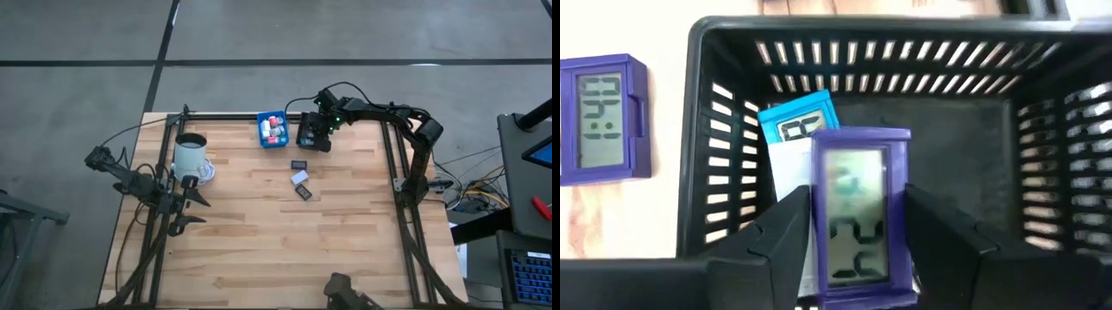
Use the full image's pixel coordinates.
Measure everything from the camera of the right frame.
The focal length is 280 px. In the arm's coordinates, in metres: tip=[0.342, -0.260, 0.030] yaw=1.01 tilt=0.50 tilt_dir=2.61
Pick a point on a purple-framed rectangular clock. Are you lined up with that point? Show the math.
Purple-framed rectangular clock: at (860, 214)
Going straight down, the gripper lands at: (862, 202)
Gap right in the picture ≈ -0.001 m
Gap up in the picture ≈ -0.004 m
Picture right, in the arm's axes = (cos(yaw), sin(yaw)) = (cos(1.01), sin(1.01)) = (0.532, 0.847)
Picture up, in the arm's axes = (-sin(yaw), cos(yaw)) = (-0.847, 0.532)
Move = gap right × picture right + gap up × picture up = -0.001 × (0.532, 0.847) + (-0.004) × (-0.847, 0.532) = (0.003, -0.003) m
Target = tip + move = (0.342, -0.260) + (0.003, -0.003) = (0.345, -0.263) m
Distance to move = √(0.003² + (-0.003)²) = 0.004 m
Lined up (within 0.02 m)? 0.004 < 0.02, so yes
